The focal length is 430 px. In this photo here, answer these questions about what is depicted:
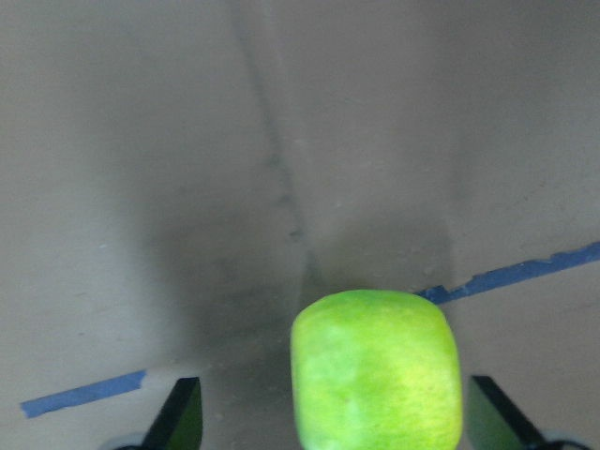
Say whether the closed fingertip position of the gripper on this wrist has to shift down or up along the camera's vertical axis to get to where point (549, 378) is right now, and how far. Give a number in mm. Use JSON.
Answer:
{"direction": "down", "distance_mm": 27}

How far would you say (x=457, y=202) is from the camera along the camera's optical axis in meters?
0.218

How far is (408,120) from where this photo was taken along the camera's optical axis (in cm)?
20.9

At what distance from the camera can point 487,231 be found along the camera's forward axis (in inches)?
8.73

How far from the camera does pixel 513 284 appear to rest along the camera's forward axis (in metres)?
0.228

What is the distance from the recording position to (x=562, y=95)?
8.20 inches

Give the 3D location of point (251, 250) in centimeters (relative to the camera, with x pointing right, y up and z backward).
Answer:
(-2.7, -1.3, -22.1)

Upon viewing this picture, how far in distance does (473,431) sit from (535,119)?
0.149 m

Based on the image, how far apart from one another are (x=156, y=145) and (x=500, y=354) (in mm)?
211

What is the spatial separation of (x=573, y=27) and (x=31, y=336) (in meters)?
0.311

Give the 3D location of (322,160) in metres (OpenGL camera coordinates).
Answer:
(0.009, 0.031, -0.213)

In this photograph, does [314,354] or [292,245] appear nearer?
[314,354]

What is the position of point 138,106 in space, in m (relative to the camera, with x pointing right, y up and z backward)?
(-0.079, 0.056, -0.205)

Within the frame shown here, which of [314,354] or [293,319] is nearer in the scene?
[314,354]

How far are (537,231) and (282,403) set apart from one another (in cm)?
16.4

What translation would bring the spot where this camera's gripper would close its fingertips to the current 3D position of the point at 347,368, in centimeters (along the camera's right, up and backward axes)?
(0.5, 0.4, -0.4)

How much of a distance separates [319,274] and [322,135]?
0.070 metres

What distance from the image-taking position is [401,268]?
22.5 cm

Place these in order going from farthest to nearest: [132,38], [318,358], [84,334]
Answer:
[84,334] > [132,38] > [318,358]

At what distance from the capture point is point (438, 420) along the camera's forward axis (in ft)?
0.536

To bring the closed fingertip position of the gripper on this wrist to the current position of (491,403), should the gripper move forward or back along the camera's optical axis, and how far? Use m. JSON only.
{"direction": "back", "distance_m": 0.035}

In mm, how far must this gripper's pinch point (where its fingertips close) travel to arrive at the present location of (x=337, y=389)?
6

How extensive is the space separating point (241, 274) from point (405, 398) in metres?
0.102

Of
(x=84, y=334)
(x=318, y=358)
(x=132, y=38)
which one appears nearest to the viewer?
(x=318, y=358)

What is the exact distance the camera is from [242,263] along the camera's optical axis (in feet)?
0.731

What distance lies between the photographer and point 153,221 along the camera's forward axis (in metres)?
0.217
